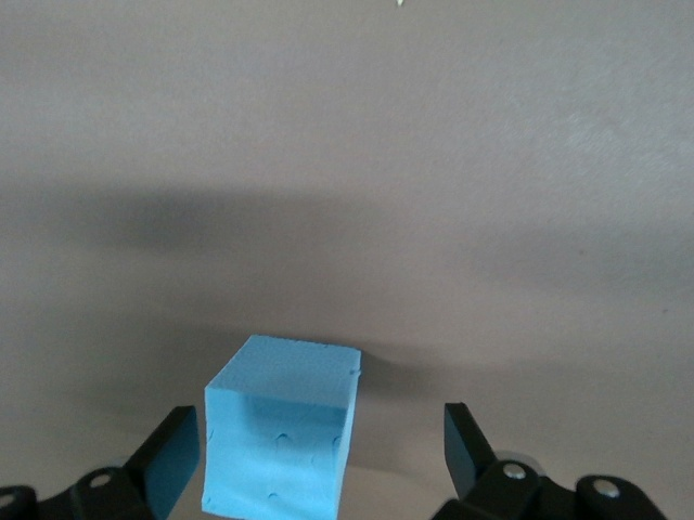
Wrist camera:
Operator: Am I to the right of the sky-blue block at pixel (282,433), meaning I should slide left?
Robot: Yes.
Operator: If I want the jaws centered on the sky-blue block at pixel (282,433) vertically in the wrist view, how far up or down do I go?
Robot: Down 0.8 cm.
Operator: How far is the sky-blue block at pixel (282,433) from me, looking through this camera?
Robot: 16.3 cm.
